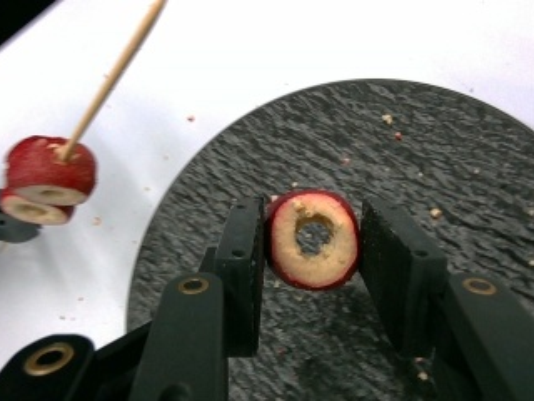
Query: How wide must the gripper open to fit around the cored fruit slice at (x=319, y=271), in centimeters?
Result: 2.1 centimetres
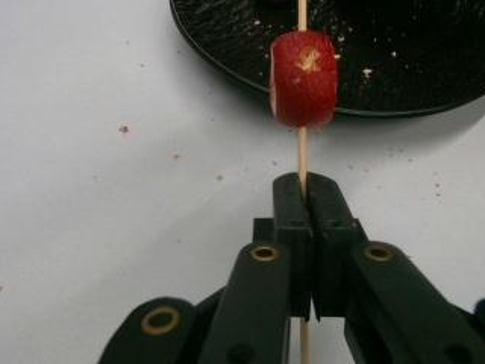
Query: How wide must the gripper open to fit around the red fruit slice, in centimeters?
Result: 1.8 centimetres
